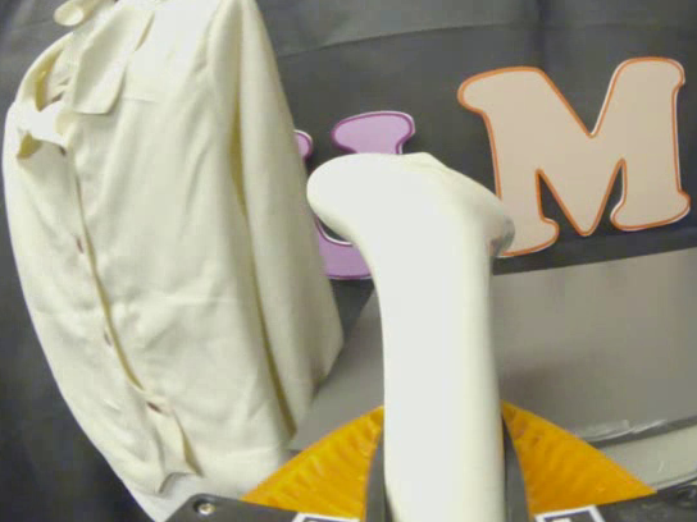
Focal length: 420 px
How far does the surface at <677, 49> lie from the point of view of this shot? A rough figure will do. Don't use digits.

Four hundred twelve millimetres.

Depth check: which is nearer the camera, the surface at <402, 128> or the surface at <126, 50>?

The surface at <126, 50>.

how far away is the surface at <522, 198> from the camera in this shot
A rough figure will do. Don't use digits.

Five hundred eighty millimetres.

